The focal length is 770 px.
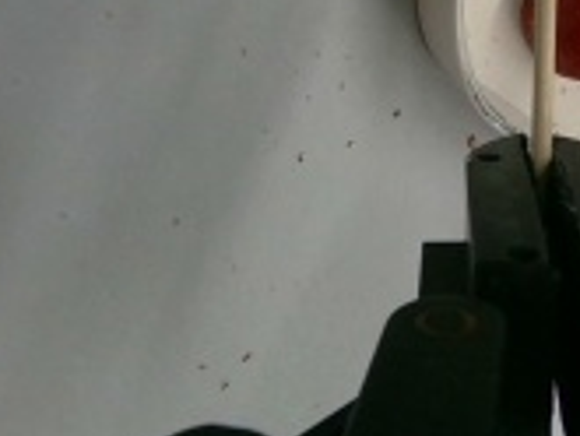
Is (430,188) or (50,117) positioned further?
(430,188)

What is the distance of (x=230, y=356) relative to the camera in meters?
0.151

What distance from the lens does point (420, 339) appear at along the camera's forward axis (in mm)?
69

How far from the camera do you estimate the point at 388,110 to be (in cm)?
15.0

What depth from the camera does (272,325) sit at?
154 millimetres

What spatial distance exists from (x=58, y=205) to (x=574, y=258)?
7.6 centimetres

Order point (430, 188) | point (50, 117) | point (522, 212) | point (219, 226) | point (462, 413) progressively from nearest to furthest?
point (462, 413)
point (522, 212)
point (50, 117)
point (219, 226)
point (430, 188)

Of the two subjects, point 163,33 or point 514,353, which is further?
point 163,33

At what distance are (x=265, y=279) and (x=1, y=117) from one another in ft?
0.181

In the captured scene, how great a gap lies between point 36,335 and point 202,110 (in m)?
0.042

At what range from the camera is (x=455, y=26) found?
5.00 inches

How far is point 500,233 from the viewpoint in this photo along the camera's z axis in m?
0.080

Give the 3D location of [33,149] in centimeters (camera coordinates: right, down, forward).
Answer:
(-3.5, -1.0, 11.7)

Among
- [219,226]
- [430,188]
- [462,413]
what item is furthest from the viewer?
[430,188]

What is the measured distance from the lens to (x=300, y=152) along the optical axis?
0.466 ft

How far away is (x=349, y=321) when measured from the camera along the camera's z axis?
16.6cm

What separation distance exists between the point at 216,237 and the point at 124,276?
16 mm

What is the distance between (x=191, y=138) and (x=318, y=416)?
0.073 meters

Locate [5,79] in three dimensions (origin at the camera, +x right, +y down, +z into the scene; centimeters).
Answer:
(-3.7, -1.9, 11.1)

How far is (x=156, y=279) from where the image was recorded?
13.5 cm

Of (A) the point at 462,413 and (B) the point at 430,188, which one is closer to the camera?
(A) the point at 462,413

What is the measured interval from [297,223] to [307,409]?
4.4cm

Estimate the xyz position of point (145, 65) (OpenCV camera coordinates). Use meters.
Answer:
(-0.021, -0.023, 0.120)
